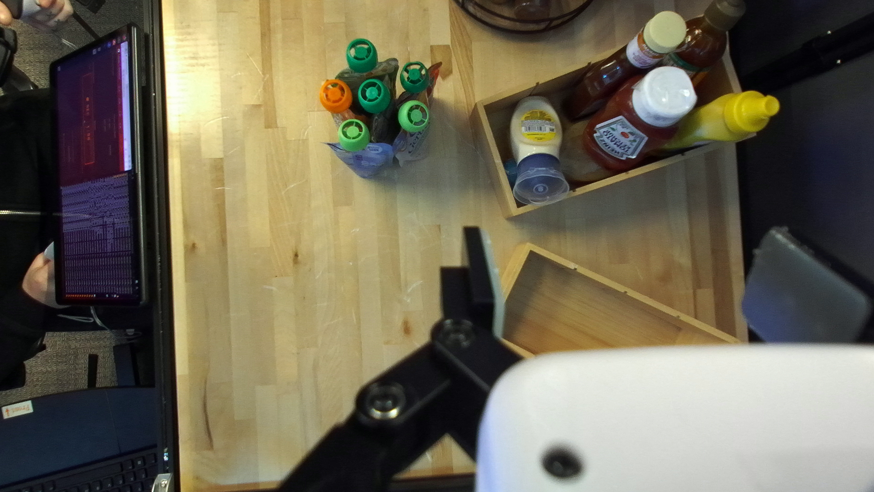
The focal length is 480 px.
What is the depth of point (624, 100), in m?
0.49
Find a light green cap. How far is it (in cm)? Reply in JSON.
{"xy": [353, 132], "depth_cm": 48.9}
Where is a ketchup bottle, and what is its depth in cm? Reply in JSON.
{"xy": [632, 127], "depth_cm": 49.5}
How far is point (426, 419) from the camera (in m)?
0.10
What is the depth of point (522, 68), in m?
0.65
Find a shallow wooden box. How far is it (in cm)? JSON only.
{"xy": [493, 108], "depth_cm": 60.0}
